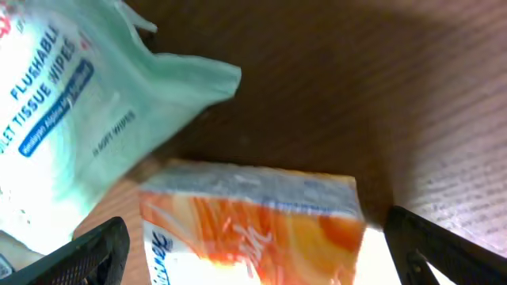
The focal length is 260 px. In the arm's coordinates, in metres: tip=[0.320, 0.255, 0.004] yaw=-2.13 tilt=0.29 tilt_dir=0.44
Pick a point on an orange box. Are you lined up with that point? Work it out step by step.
Orange box: at (238, 214)
Where the gripper would land: (250, 235)
Error right in the image ≈ 0.000 m
Error up in the image ≈ 0.017 m
Image right, in the arm's axes = (cos(yaw), sin(yaw)) = (cos(-2.13), sin(-2.13)) = (-0.531, -0.848)
Image up, in the arm's axes = (-sin(yaw), cos(yaw)) = (0.848, -0.531)
Move = error right · image right + error up · image up = 0.000 · (-0.531, -0.848) + 0.017 · (0.848, -0.531) = (0.014, -0.009) m
Goal = tip + move = (0.320, 0.255) + (0.014, -0.009) = (0.334, 0.246) m
Distance to move = √(0.014² + (-0.009)²) = 0.017 m
Lined up (within 0.02 m)? 0.017 < 0.02, so yes
